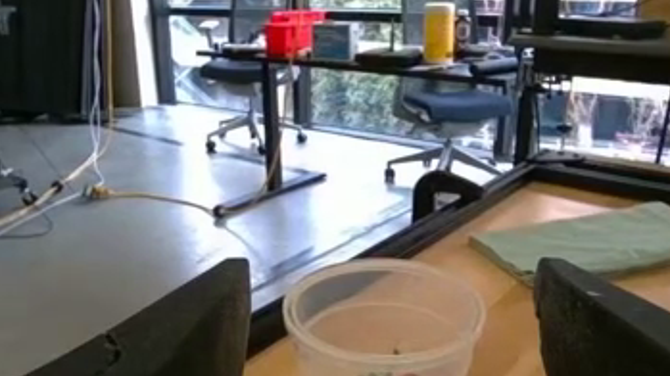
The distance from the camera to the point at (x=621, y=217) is 0.66 metres.
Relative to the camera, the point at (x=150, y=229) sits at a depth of 2.83 metres.
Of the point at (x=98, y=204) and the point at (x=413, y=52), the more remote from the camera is the point at (x=98, y=204).
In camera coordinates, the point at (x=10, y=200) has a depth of 3.19 metres.
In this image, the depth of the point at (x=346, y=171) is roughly 3.52 metres.
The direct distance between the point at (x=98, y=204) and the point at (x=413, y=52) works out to 1.80 metres.
